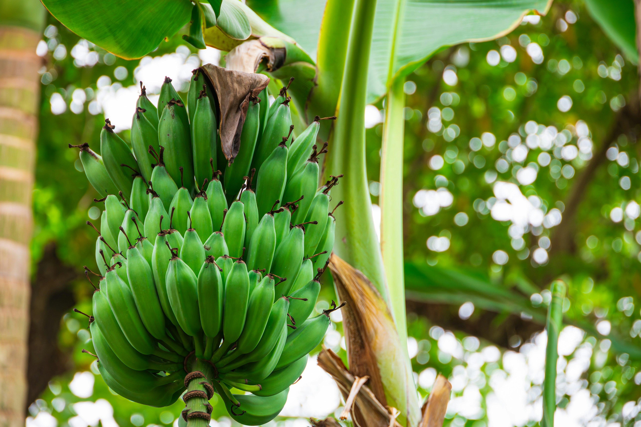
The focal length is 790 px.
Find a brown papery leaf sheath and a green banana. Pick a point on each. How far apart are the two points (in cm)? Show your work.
Brown papery leaf sheath: pixel (233, 102), depth ≈ 88.0 cm
Green banana: pixel (244, 152), depth ≈ 90.5 cm
Gap across the image ≈ 5.4 cm
Depth gap = 90.5 - 88.0 = 2.5 cm
Straight-line distance = sqrt(gap across the image^2 + depth gap^2) = sqrt(5.4^2 + 2.5^2) = 6.0 cm
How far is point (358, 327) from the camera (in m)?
1.055
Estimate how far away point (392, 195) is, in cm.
122.2
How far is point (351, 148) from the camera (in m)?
1.086
